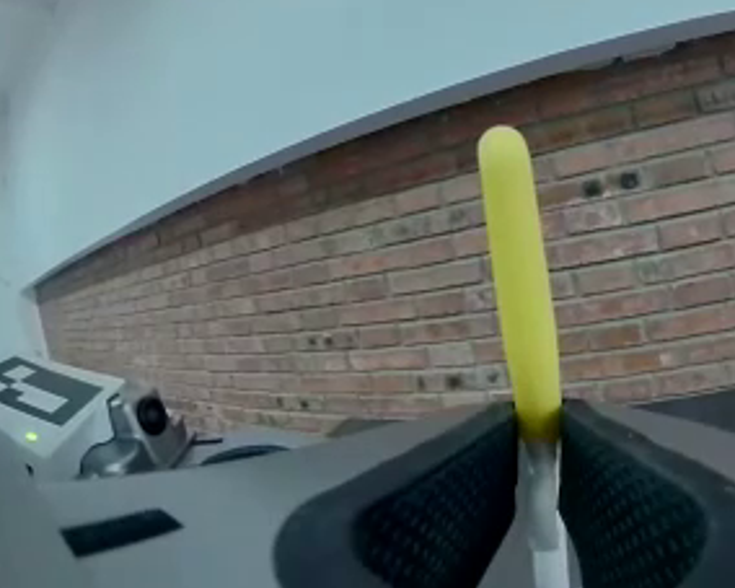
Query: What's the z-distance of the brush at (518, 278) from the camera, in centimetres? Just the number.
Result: 9.0
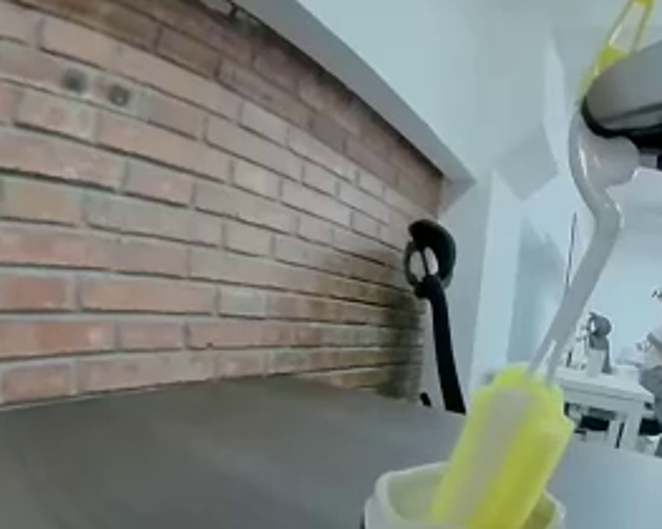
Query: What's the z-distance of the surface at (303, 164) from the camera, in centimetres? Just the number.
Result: 89.0
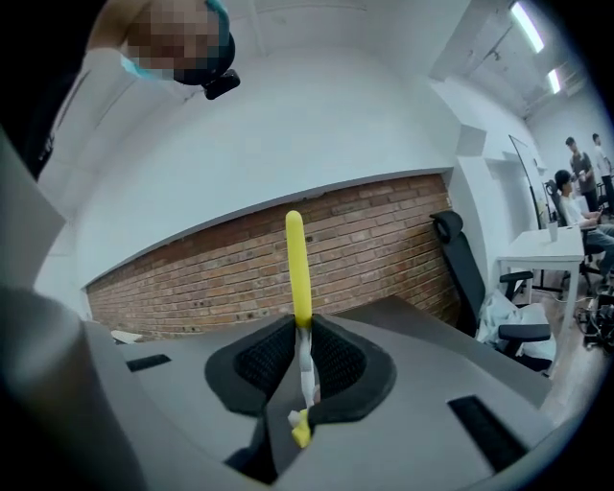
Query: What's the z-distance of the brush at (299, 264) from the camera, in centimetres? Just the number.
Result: 9.7
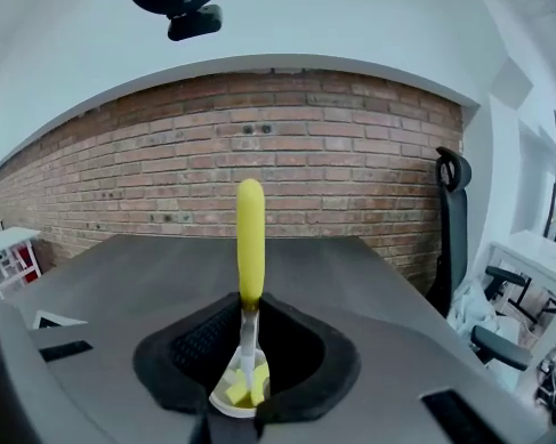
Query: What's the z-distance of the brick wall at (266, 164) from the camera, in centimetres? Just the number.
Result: 64.7
